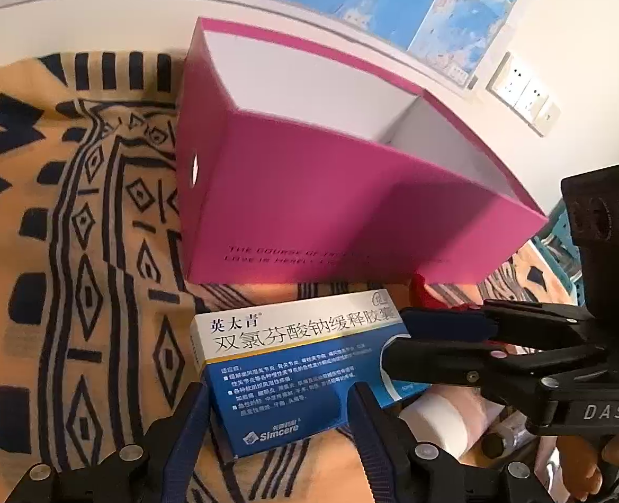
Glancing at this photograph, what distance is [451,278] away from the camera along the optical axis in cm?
27.6

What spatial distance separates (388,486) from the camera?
0.210 feet

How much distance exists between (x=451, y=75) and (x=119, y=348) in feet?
1.747

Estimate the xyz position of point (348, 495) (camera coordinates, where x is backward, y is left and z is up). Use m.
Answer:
(-0.123, -0.021, -0.114)

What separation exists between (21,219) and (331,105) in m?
0.339

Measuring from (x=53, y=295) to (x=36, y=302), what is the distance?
11 mm

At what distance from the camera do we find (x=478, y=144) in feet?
1.037

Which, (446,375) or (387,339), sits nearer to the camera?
(446,375)

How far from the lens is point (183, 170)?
198 millimetres

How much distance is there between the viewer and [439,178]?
0.536 feet

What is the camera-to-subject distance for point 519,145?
0.565 metres

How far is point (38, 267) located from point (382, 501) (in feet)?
0.624

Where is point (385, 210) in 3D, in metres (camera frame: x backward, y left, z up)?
(-0.172, -0.041, 0.023)

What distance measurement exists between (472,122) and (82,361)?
0.616 metres

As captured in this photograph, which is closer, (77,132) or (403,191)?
(403,191)

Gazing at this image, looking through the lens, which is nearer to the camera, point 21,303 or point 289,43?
point 21,303

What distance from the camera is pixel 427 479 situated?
0.198 feet

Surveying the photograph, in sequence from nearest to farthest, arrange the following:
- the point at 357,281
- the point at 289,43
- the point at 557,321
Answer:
the point at 557,321, the point at 357,281, the point at 289,43

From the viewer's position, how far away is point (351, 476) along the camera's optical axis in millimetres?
131

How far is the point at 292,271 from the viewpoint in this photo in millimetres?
195

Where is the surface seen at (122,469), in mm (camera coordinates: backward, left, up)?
(-55, 44, -50)

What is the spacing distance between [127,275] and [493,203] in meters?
0.227

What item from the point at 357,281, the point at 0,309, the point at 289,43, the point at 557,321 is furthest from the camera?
the point at 289,43
